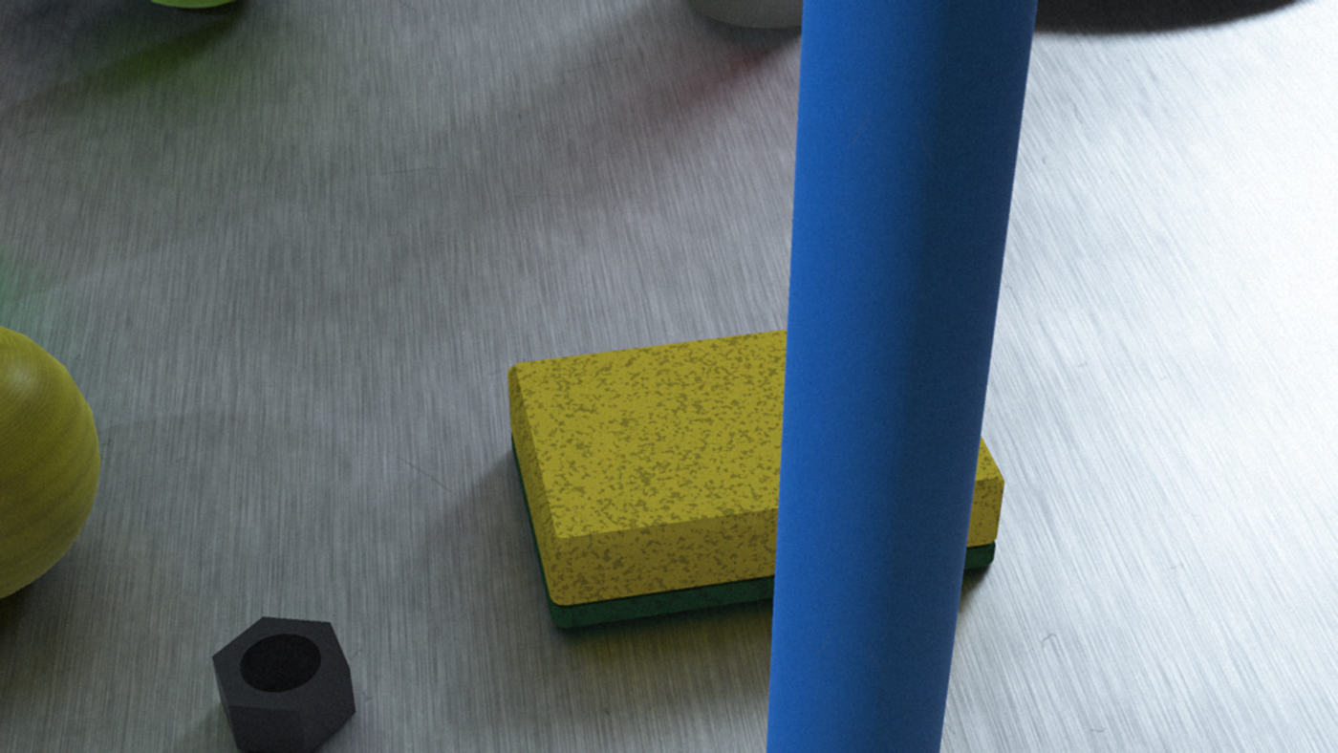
- the nut located at (x=291, y=709)–the point at (x=571, y=373) distance: 11.1 cm
- the nut located at (x=291, y=709) depth (from camera): 40.0 cm
- depth to the point at (x=288, y=567): 45.3 cm
- the point at (x=364, y=165) depth value: 59.1 cm
- the point at (x=191, y=376) or the point at (x=202, y=720) farther away: The point at (x=191, y=376)
